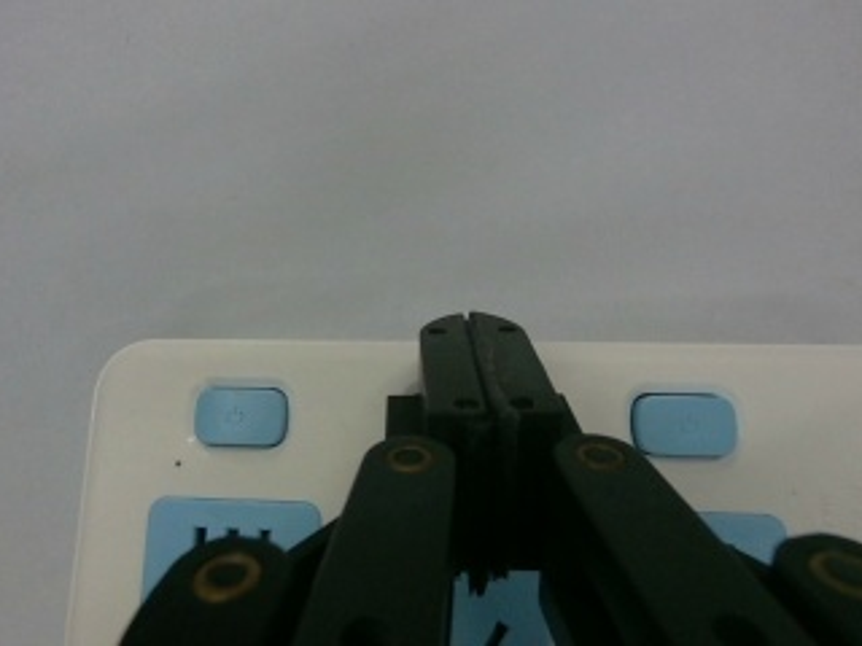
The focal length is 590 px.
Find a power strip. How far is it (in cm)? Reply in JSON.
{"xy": [847, 464], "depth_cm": 10.9}
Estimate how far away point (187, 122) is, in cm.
16.1
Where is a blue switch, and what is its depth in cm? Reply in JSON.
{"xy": [241, 413], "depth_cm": 11.5}
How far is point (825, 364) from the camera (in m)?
0.112
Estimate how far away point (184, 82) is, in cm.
16.3
